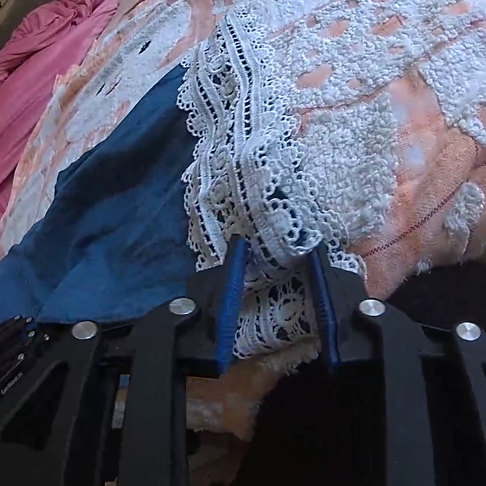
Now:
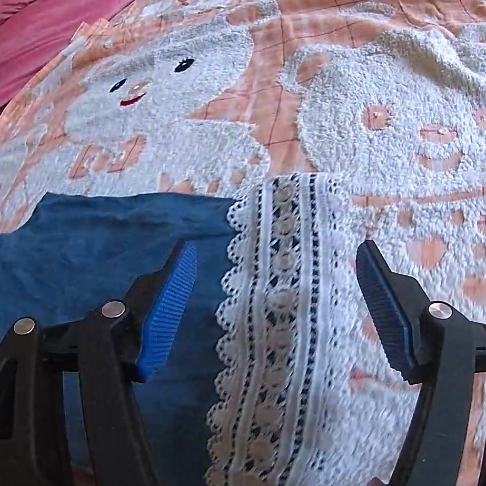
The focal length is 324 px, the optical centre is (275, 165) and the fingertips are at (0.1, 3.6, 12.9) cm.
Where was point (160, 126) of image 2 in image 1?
[137, 87]
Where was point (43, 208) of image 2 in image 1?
[59, 185]
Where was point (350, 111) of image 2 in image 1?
out of view
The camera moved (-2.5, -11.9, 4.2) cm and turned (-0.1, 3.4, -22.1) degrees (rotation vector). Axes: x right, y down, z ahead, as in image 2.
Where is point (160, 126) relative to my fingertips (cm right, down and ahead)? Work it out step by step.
Same point in image 1: (137, 87)
Lens distortion: too large to triangulate
Estimated depth ~ 31.6 cm
Right of the camera ~ -11.9 cm
Down from the camera ~ -4.0 cm
Offset = (right, down, depth) - fingertips = (-11.9, -4.0, 31.6) - (0.1, 3.6, 12.9) = (-12.0, -7.6, 18.7) cm
Between the fingers? no
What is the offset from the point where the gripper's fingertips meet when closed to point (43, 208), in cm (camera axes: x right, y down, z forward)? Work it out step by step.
Same point in image 1: (59, 185)
Lens distortion: too large to triangulate
Estimated depth ~ 25.3 cm
Right of the camera ~ -22.6 cm
Down from the camera ~ 4.2 cm
Offset = (right, down, depth) - fingertips = (-22.6, 4.2, 25.3) - (0.1, 3.6, 12.9) = (-22.7, 0.6, 12.4) cm
Between the fingers? no
